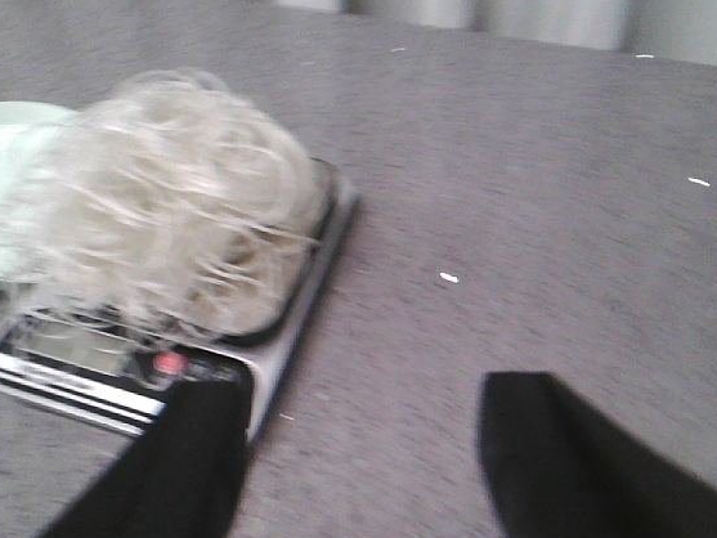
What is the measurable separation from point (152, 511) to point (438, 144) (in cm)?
43.1

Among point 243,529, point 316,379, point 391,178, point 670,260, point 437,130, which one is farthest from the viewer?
point 437,130

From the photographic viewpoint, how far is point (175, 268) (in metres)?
0.316

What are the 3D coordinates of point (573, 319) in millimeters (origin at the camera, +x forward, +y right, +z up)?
(373, 125, -29)

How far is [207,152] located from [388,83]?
26.3 cm

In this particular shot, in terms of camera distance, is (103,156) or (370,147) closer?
(103,156)

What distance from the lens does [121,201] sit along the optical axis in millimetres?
306

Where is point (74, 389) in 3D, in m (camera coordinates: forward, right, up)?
(0.322, -0.144, -0.061)

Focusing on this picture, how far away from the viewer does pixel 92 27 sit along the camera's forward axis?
601 mm

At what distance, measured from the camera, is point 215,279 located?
0.329m

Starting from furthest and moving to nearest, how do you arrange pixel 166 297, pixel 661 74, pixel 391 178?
pixel 661 74
pixel 391 178
pixel 166 297

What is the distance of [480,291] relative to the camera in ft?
1.267

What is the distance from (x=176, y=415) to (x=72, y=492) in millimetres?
248

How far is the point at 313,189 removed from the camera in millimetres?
382

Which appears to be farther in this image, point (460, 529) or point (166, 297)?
point (166, 297)

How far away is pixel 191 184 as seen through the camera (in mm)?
311

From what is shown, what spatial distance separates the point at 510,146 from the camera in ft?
1.577

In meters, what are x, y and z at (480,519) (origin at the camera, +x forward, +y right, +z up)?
(0.297, 0.056, -0.114)

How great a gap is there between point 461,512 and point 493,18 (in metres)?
0.486

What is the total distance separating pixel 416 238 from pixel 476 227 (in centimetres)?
4.2

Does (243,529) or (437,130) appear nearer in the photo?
(243,529)

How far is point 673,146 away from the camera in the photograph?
48.2cm

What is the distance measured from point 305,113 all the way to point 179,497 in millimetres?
456
